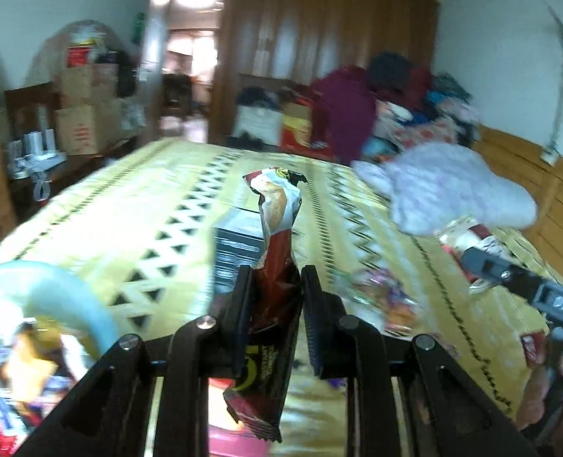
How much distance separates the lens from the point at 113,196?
2.100ft

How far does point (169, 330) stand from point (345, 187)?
928mm

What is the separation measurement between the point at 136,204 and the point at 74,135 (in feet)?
3.63

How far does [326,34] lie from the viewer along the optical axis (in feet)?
5.25

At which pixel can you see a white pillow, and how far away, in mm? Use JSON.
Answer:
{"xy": [455, 191], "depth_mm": 814}

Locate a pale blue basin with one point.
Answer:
[42, 282]

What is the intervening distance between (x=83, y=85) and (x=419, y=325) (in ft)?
6.38

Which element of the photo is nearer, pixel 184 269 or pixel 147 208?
pixel 184 269

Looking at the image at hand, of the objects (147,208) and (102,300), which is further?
(147,208)

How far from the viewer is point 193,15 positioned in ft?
8.69

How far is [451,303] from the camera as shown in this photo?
53.2 centimetres

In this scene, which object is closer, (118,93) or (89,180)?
(89,180)

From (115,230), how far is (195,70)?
12.993ft

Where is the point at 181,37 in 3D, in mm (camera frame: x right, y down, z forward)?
(-1598, -3057, 2975)

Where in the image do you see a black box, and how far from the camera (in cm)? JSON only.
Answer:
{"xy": [235, 243], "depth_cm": 33.5}

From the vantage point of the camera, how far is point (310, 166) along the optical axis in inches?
48.19

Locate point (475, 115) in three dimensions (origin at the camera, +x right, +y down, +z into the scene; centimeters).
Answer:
(129.0, -71.5, 117.3)

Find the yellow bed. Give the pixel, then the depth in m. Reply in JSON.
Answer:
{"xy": [153, 206], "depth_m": 0.653}

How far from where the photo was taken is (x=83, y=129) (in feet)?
3.64

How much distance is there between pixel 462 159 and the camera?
3.404ft

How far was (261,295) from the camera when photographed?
0.10m
